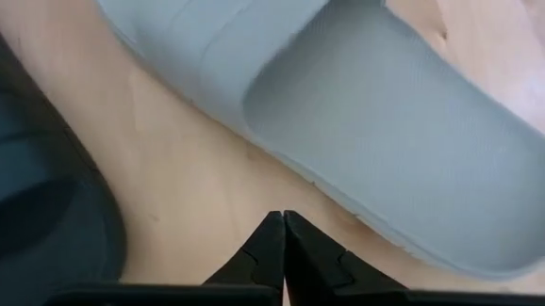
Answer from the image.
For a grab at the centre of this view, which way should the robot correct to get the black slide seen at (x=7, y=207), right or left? Left
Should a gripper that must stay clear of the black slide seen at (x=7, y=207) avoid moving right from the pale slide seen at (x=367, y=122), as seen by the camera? No
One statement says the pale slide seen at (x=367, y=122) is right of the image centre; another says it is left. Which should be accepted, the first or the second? The first
